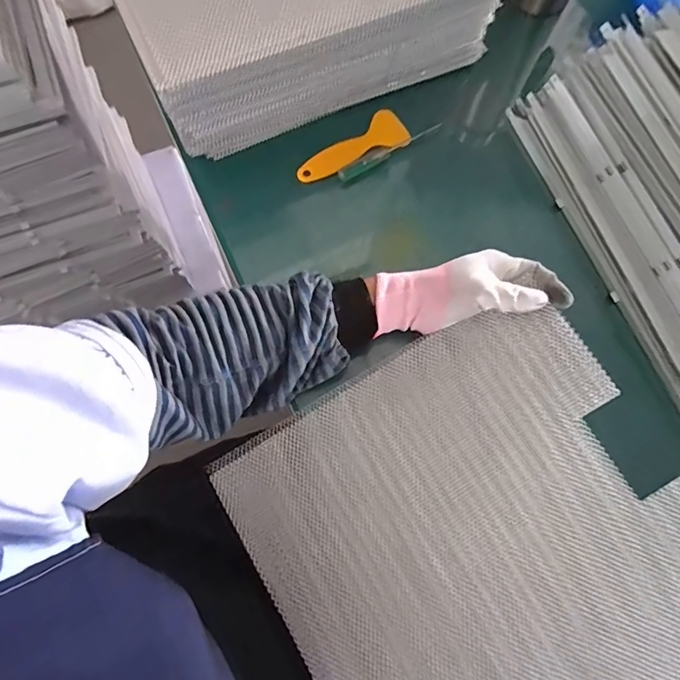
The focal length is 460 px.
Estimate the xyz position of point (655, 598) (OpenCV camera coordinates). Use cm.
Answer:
(25.1, 20.6, 36.5)

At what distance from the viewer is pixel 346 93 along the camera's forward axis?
47.3 centimetres

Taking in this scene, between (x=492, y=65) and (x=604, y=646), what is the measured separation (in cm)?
68.5

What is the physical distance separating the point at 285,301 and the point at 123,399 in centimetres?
14.6

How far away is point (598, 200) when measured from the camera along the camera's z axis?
1.541 feet

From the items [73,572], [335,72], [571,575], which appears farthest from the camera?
[335,72]

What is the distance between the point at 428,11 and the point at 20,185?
0.473 meters

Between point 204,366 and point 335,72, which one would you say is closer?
point 204,366

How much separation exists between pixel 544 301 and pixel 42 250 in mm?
613

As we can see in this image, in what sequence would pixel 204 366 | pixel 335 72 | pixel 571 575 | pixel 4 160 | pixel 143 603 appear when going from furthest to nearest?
pixel 4 160
pixel 335 72
pixel 571 575
pixel 204 366
pixel 143 603

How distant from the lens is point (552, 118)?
0.494 m

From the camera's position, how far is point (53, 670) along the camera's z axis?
0.635 ft

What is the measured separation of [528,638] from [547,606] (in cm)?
3.1

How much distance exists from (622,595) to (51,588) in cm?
41.1

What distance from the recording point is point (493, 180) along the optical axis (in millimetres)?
815

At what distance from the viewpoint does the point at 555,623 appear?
38.6cm

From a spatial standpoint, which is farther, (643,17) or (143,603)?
(643,17)

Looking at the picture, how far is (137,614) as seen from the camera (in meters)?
0.259

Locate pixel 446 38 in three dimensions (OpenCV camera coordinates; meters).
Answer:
(0.108, -0.305, 0.463)

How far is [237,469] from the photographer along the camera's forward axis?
0.407 m

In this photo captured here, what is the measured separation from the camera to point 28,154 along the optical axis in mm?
494

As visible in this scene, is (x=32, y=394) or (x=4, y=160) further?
(x=4, y=160)

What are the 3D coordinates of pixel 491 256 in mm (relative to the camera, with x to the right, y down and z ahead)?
(128, -71, 390)
